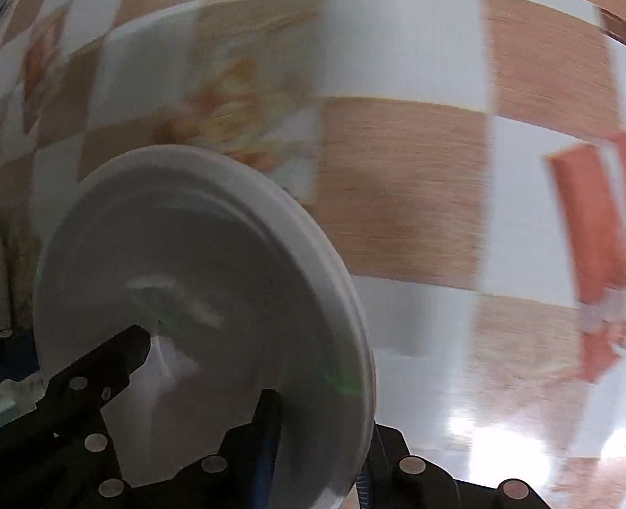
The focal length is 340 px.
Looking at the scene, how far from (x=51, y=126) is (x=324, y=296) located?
318 millimetres

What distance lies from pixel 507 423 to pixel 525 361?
0.04m

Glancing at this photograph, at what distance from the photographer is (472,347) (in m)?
0.16

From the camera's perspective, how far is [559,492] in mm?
139

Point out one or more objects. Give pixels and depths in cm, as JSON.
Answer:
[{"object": "white bowl", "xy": [198, 288], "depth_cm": 13.0}]

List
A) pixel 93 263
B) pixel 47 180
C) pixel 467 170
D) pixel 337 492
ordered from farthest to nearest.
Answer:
pixel 47 180
pixel 467 170
pixel 93 263
pixel 337 492

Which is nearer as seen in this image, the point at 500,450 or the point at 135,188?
the point at 135,188

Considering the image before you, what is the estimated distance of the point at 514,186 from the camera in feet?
0.51

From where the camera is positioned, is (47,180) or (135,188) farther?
(47,180)

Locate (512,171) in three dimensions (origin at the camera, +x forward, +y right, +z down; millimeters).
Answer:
(157, 106, -48)

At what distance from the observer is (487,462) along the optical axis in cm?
15.4

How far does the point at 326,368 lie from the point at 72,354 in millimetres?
119

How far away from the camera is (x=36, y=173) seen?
0.24 m

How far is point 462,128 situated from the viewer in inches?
6.46

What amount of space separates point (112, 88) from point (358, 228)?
0.22 m

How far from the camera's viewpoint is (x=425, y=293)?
0.17 m

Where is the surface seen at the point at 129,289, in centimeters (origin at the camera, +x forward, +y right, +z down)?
(13.1, -7.9, 1.3)

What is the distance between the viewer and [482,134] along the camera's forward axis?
16.1cm
